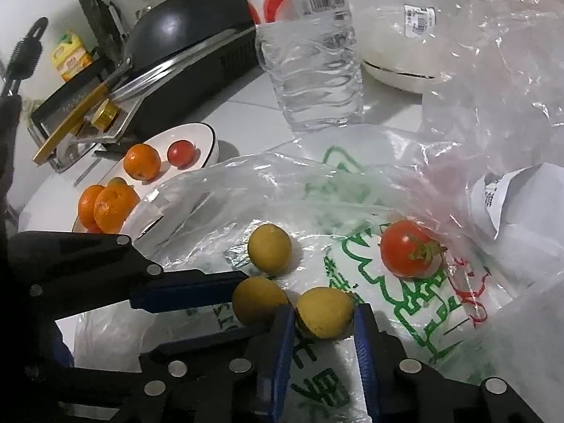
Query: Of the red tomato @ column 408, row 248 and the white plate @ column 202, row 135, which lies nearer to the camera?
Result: the red tomato
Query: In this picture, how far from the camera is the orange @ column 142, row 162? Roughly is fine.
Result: Roughly 23 centimeters.
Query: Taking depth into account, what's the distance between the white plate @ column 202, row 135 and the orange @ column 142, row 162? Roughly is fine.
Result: Just about 7 centimeters.
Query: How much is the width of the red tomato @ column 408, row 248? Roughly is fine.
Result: Best guess: 3 centimeters.
